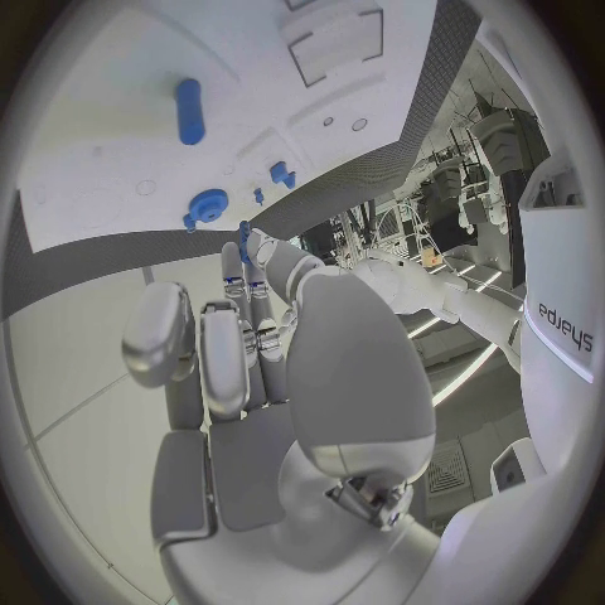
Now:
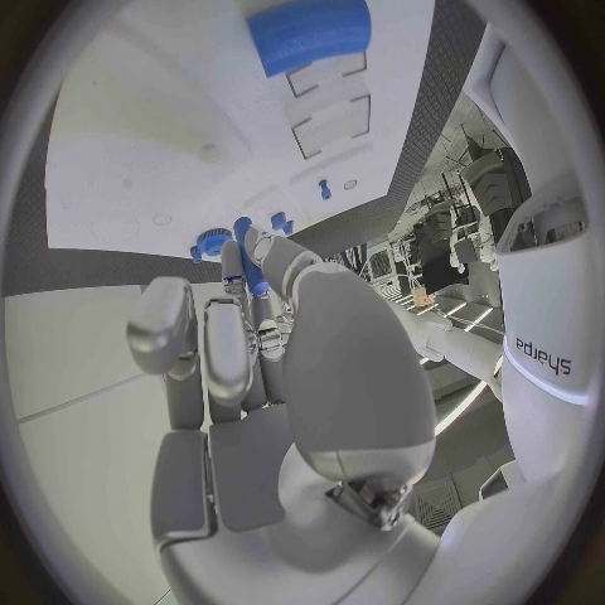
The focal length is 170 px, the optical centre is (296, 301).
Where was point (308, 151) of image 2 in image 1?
[310, 77]
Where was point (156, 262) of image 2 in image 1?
[149, 240]
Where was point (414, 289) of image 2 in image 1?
[421, 249]
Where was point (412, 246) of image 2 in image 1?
[420, 205]
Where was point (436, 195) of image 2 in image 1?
[444, 152]
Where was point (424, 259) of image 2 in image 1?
[432, 218]
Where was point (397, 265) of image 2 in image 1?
[404, 225]
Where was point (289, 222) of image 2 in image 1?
[290, 173]
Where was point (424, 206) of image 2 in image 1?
[431, 162]
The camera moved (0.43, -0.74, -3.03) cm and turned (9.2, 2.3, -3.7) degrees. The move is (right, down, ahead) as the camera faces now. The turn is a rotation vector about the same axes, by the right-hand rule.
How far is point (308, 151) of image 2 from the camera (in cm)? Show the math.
Match in image 1: (310, 77)
Lens distortion: too large to triangulate
Depth ~ 14.1 cm
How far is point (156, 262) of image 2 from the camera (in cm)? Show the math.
Match in image 1: (149, 240)
Lens distortion: too large to triangulate
Depth ~ 25.3 cm
